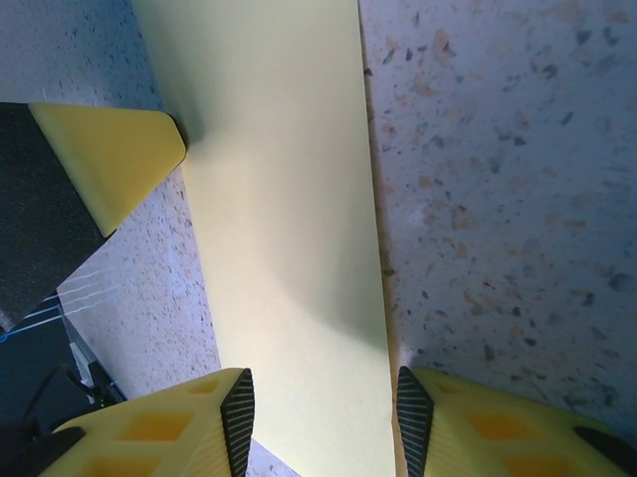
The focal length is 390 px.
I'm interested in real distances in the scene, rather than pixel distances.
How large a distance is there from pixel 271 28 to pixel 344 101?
0.03 metres

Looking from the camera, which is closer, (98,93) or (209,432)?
(209,432)

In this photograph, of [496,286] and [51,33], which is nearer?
[496,286]

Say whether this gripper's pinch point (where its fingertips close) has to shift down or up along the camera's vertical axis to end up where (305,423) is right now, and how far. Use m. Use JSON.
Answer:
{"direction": "down", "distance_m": 0.030}

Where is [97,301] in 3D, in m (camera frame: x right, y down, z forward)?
(-0.216, 0.057, 0.374)

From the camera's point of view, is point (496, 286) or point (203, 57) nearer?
point (496, 286)

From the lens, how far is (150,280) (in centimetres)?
22.6

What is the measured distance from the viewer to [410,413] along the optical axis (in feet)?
0.27

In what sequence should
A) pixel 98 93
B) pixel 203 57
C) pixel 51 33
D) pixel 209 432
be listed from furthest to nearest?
pixel 51 33 > pixel 98 93 > pixel 203 57 > pixel 209 432

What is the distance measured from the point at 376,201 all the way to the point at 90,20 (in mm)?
179

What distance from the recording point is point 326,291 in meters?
0.11

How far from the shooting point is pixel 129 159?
10.7 cm

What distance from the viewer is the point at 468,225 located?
0.234 ft

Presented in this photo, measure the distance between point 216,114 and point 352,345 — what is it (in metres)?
0.08

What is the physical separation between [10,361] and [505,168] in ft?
2.62

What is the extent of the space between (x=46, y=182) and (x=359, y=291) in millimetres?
81

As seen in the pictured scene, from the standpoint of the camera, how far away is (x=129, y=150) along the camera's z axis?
108mm

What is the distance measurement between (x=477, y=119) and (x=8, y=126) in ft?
0.33

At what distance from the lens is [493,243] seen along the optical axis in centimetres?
6.9

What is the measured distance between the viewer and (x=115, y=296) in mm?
305

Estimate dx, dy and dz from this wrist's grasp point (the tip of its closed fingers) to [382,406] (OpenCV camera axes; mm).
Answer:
(15, 10, 11)

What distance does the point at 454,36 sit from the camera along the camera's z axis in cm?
6.3

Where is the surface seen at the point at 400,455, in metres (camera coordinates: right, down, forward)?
(0.022, 0.058, 0.104)

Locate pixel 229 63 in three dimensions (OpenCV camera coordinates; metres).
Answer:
(-0.026, -0.051, 0.110)

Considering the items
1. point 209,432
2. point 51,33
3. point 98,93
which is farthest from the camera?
point 51,33

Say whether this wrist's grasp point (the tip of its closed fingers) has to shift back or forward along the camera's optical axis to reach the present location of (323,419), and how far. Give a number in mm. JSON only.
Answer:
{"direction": "forward", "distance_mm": 35}

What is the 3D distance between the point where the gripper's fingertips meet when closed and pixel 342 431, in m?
0.04
